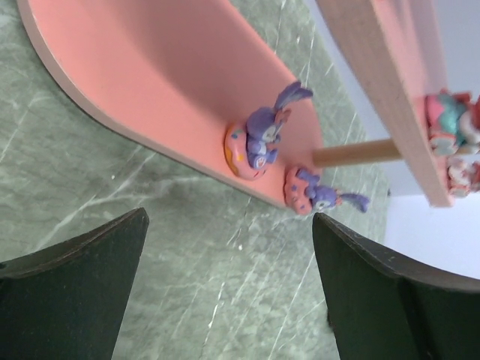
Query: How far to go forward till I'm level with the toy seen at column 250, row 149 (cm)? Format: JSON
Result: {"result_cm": 11.1}
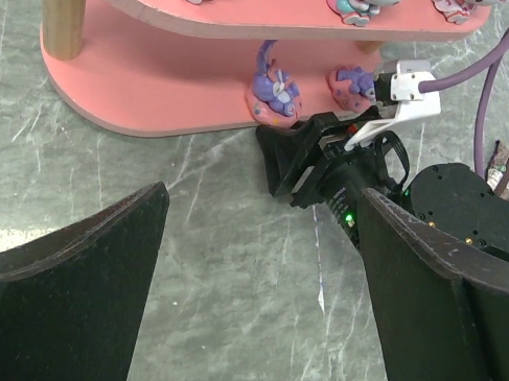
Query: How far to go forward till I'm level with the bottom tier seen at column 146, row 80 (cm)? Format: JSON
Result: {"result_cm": 20.7}
